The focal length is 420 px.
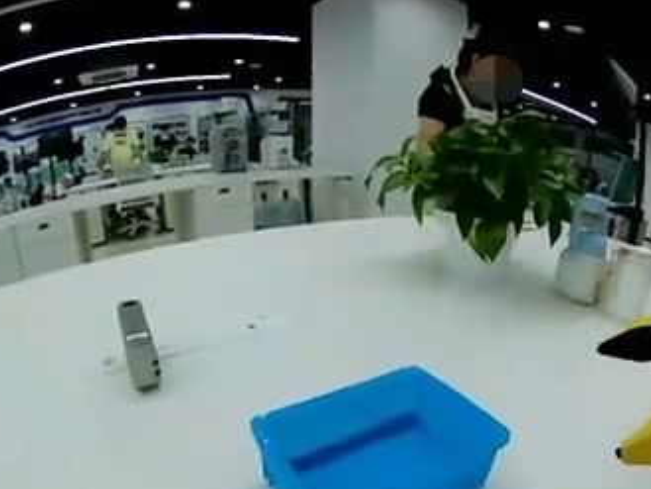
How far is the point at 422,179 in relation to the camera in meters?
0.725

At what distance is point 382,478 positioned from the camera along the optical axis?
289 millimetres

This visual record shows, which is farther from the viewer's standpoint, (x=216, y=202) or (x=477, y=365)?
(x=216, y=202)

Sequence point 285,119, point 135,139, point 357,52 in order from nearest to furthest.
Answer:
point 357,52 → point 135,139 → point 285,119

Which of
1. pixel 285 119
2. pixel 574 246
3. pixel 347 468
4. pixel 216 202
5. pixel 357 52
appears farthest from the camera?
pixel 285 119

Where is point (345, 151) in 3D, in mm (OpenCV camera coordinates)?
(153, -726, 3179)

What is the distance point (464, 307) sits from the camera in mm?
634

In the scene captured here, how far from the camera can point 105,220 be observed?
420.9cm

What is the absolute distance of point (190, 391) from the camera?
0.408 metres

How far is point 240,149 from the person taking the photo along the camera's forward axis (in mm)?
3150

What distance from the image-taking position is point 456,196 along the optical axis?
69.1 centimetres

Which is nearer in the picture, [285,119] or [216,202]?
[216,202]

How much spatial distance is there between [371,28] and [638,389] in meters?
2.851

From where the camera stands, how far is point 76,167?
421.1 centimetres

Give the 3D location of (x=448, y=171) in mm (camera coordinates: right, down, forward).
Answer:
(208, -134, 698)

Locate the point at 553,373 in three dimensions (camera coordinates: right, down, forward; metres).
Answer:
(0.285, 0.141, 0.447)

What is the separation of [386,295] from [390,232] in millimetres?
456

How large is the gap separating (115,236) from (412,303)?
14.342 ft

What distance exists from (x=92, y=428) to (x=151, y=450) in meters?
0.082

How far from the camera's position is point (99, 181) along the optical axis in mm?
4082

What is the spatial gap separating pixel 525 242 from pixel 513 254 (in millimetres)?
172

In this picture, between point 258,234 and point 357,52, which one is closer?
point 258,234

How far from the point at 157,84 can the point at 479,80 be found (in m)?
4.680
